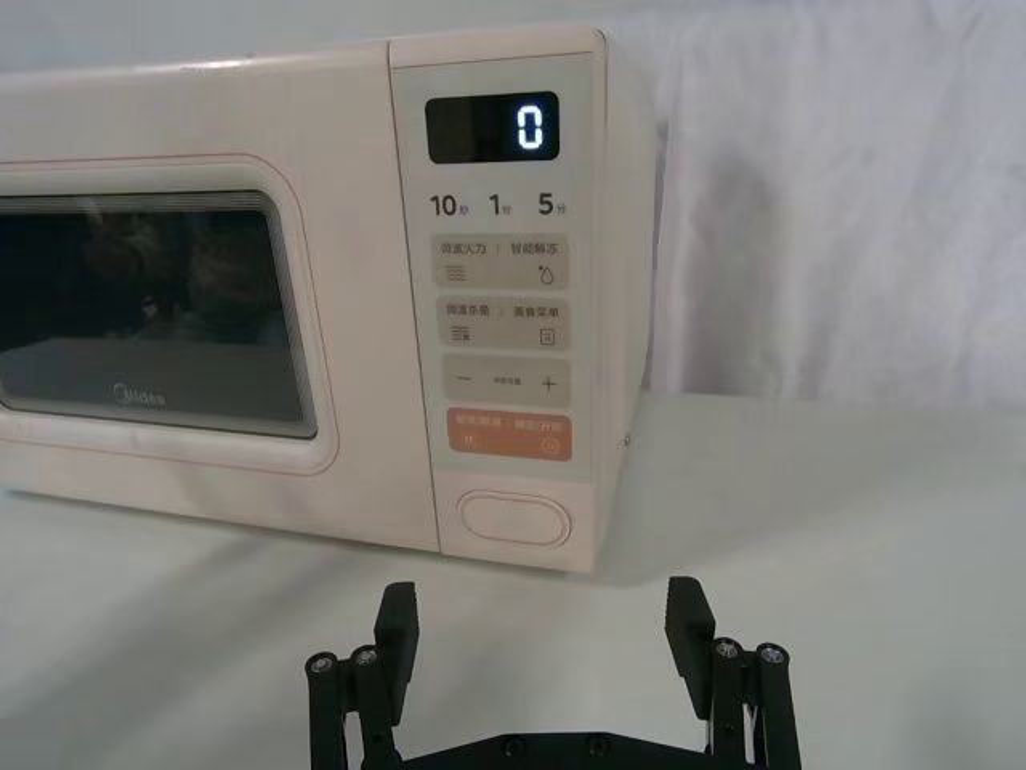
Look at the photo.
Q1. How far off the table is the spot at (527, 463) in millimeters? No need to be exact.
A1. 75 mm

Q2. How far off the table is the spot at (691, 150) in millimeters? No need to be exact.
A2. 188 mm

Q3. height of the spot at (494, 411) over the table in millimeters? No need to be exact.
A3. 100 mm

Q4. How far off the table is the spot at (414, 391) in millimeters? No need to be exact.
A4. 107 mm

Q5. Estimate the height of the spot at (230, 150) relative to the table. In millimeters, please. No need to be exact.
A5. 215 mm

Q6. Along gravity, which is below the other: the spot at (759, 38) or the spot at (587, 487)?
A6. the spot at (587, 487)

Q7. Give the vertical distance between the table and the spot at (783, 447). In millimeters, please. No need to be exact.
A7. 0 mm

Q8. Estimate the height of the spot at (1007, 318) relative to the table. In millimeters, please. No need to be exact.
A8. 51 mm

